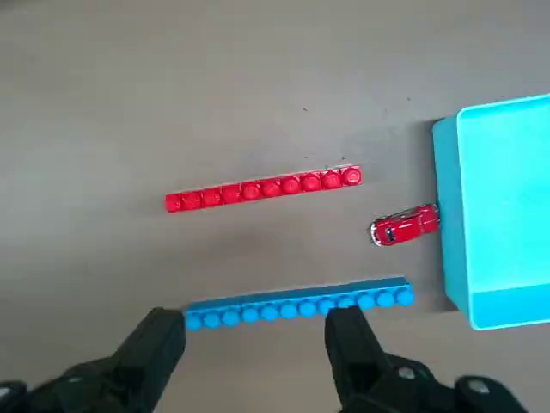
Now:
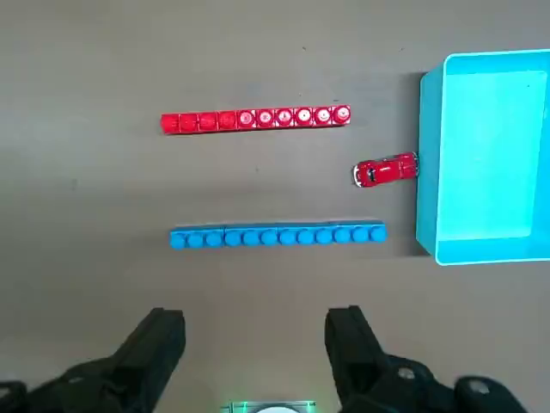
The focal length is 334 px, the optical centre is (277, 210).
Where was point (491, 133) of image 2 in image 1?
[517, 175]
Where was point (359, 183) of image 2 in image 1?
[378, 242]
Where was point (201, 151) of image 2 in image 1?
[209, 224]
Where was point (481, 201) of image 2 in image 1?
[515, 247]
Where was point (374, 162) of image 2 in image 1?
[391, 218]
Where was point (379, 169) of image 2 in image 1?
[398, 227]
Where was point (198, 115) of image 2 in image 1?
[202, 192]
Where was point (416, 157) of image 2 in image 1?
[436, 209]
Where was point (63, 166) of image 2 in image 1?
[72, 252]
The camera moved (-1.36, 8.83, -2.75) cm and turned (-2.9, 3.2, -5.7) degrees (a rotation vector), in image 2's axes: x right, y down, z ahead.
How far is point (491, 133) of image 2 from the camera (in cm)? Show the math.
Same point in image 1: (517, 175)
Lens distortion: small
With the camera's turn undone = (517, 175) rotated by (2.9, -3.2, 5.7) degrees = (494, 182)
Parallax in y = 182 - 133 = 49 px
Pixels from centre = 182 - 210 = -28 px
Depth = (focal length * move down - pixels from centre * move ahead) / parallax = (334 * 8.83 - (-28) * (-2.75)) / 49 = (2949.22 - 77) / 49 = 2872.22 / 49 = 58.6 cm
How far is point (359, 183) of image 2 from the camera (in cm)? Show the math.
Same point in image 1: (378, 242)
Lens distortion: small
With the camera's turn undone = (378, 242) rotated by (2.9, -3.2, 5.7) degrees = (355, 233)
Parallax in y = 233 - 183 = 50 px
Pixels from centre = 233 - 210 = 23 px
Depth = (focal length * move down - pixels from centre * move ahead) / parallax = (334 * 8.83 - 23 * (-2.75)) / 50 = (2949.22 - (-63.25)) / 50 = 3012.47 / 50 = 60.2 cm
